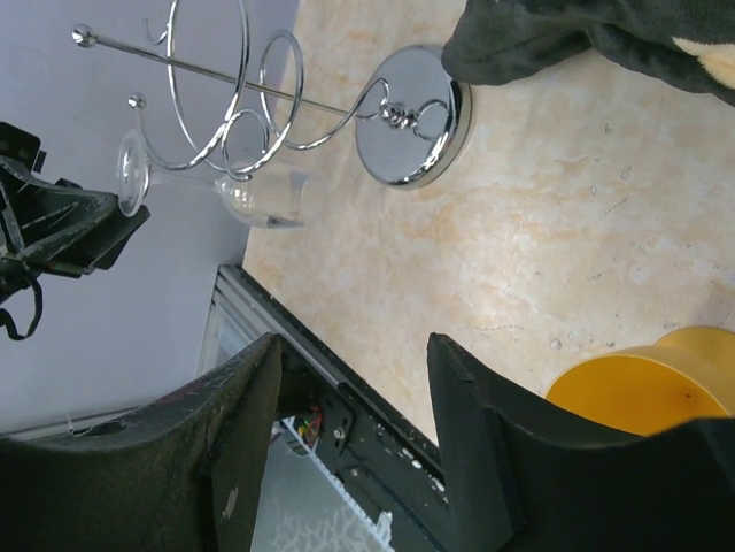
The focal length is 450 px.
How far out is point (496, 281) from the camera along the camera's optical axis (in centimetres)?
41.9

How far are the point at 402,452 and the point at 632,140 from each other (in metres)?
0.381

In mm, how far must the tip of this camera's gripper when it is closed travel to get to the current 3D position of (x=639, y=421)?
208

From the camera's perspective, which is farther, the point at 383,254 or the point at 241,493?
the point at 383,254

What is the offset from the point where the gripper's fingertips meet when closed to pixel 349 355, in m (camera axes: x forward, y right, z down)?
(0.423, -0.019, 0.076)

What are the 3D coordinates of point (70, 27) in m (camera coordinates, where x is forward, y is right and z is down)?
(0.534, -0.356, -0.303)

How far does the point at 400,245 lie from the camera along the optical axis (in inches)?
19.85

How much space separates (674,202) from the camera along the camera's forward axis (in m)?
0.315

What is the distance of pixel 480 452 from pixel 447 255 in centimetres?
38.0

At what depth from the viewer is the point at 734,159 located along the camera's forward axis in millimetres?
291

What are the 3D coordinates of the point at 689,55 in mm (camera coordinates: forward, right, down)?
(248, 180, -125)

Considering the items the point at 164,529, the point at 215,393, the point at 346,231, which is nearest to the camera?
the point at 164,529

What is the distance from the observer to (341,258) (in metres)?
0.577

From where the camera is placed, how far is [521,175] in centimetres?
39.8

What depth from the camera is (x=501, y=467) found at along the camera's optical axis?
0.075 meters

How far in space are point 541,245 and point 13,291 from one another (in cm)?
46.8

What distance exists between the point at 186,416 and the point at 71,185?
425 mm

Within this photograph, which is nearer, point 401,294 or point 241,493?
point 241,493

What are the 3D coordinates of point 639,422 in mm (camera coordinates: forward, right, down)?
(261, 159, 84)

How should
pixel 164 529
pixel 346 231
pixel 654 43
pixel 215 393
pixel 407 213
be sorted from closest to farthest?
pixel 164 529, pixel 215 393, pixel 654 43, pixel 407 213, pixel 346 231

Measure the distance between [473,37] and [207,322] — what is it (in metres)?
0.695

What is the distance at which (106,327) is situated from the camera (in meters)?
0.731

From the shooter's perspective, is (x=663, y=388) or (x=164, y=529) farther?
(x=663, y=388)

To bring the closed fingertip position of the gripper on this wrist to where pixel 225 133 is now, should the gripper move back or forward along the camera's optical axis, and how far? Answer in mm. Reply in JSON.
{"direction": "forward", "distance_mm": 142}

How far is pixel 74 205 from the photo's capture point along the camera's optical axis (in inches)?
14.40

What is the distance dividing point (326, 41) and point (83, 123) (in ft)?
1.106

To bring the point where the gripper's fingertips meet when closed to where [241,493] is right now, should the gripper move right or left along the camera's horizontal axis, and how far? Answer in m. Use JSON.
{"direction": "left", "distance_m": 0.024}
